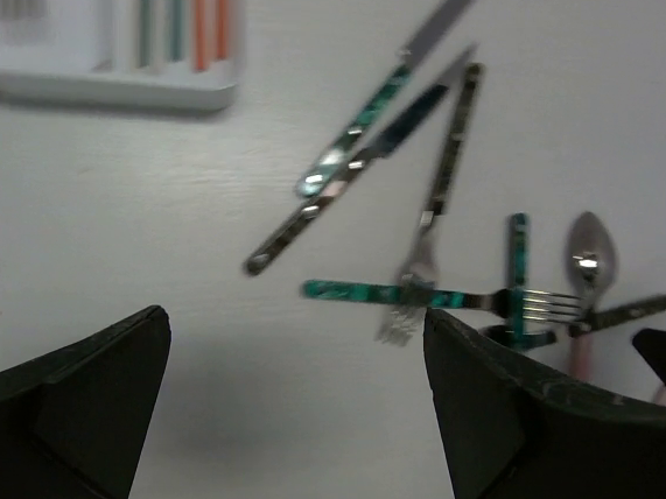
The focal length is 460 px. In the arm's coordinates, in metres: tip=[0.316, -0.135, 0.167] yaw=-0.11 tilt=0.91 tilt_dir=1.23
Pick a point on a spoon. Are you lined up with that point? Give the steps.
Spoon: at (590, 250)
Going straight down, the gripper lands at: (237, 290)
Gap right in the picture: about 0.276 m
Gap up in the picture: about 0.028 m
Picture right, in the arm's axes = (cos(yaw), sin(yaw)) = (cos(-0.11), sin(-0.11)) = (0.994, -0.110)
Picture up, in the arm's axes = (-sin(yaw), cos(yaw)) = (0.110, 0.994)
Move = gap right * picture right + gap up * picture up = 0.276 * (0.994, -0.110) + 0.028 * (0.110, 0.994) = (0.277, -0.003) m
New position = tip + move = (0.316, -0.135) + (0.277, -0.003) = (0.593, -0.138) m
Length of the move = sqrt(0.277^2 + (-0.003)^2) = 0.277 m
Lined up (within 0.02 m)? 0.277 >= 0.02, so no
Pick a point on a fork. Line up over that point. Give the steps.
Fork: at (416, 279)
Going straight down, the gripper lands at: (237, 290)
Gap right in the picture: about 0.128 m
Gap up in the picture: about 0.006 m
Picture right, in the arm's axes = (cos(yaw), sin(yaw)) = (cos(-0.11), sin(-0.11)) = (0.994, -0.110)
Picture up, in the arm's axes = (-sin(yaw), cos(yaw)) = (0.110, 0.994)
Move = gap right * picture right + gap up * picture up = 0.128 * (0.994, -0.110) + 0.006 * (0.110, 0.994) = (0.128, -0.008) m
New position = tip + move = (0.316, -0.135) + (0.128, -0.008) = (0.444, -0.143) m
Length of the move = sqrt(0.128^2 + (-0.008)^2) = 0.128 m
Lined up to begin with (within 0.02 m)? 0.128 >= 0.02, so no
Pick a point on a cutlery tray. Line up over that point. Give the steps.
Cutlery tray: at (158, 46)
Going straight down, the gripper lands at: (237, 290)
Gap right in the picture: about -0.050 m
Gap up in the picture: about 0.151 m
Picture right, in the arm's axes = (cos(yaw), sin(yaw)) = (cos(-0.11), sin(-0.11)) = (0.994, -0.110)
Picture up, in the arm's axes = (-sin(yaw), cos(yaw)) = (0.110, 0.994)
Move = gap right * picture right + gap up * picture up = -0.050 * (0.994, -0.110) + 0.151 * (0.110, 0.994) = (-0.033, 0.156) m
New position = tip + move = (0.316, -0.135) + (-0.033, 0.156) = (0.283, 0.021) m
Length of the move = sqrt((-0.033)^2 + 0.156^2) = 0.159 m
Lined up to begin with (within 0.02 m)? 0.159 >= 0.02, so no
